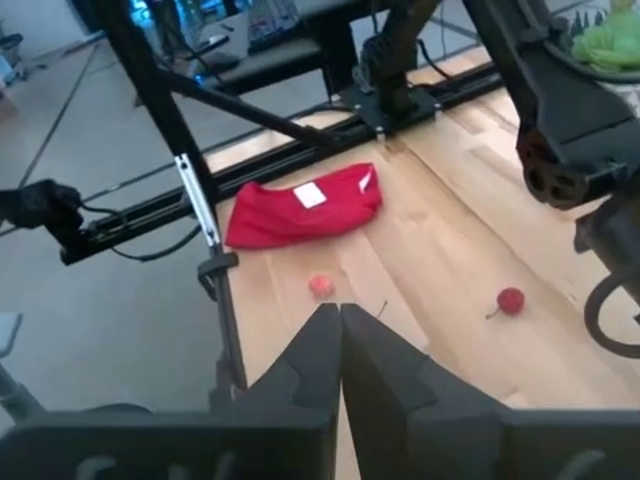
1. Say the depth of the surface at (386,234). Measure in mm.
About 583 millimetres from the camera.
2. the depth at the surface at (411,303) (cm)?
The depth is 49.0 centimetres.
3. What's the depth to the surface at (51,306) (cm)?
201.6 centimetres from the camera.
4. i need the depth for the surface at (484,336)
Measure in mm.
Somewhere near 437 millimetres.
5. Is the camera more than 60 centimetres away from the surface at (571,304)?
No.
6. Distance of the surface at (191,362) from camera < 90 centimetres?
No.
